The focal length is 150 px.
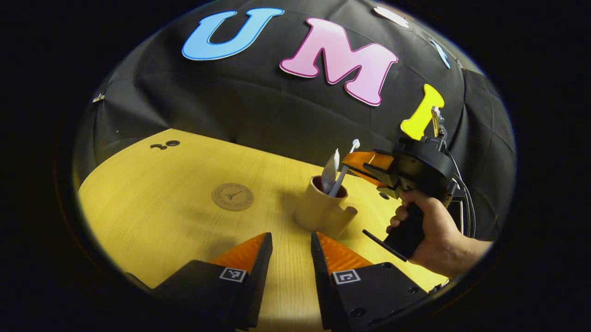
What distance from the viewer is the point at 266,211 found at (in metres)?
0.286

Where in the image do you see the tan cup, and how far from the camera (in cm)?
[318,207], 25.0 cm

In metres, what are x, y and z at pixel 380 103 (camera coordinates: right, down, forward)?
(0.294, -0.256, 0.403)

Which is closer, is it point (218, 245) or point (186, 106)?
point (218, 245)

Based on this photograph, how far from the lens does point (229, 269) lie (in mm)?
67

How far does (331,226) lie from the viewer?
253mm

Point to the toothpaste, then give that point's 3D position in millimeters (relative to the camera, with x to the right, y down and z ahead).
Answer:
(329,170), at (61, 3, 255)

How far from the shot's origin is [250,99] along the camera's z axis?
400 mm

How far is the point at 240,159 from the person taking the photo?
0.444 m

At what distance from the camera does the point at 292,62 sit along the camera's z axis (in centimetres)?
31.7

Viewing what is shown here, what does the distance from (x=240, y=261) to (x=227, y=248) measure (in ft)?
0.416

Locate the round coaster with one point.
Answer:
[232,196]

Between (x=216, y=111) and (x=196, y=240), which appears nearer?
(x=196, y=240)

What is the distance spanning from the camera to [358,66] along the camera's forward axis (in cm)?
32.0

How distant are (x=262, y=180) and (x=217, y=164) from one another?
13.9 centimetres

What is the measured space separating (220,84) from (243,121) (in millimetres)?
170

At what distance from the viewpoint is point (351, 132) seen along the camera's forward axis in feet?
1.575

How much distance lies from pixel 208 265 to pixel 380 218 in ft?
1.568

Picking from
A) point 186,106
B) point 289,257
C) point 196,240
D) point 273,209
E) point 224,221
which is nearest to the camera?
point 196,240

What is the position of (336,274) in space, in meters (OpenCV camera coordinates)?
(0.026, 0.076, 0.068)

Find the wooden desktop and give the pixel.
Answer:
[152,216]
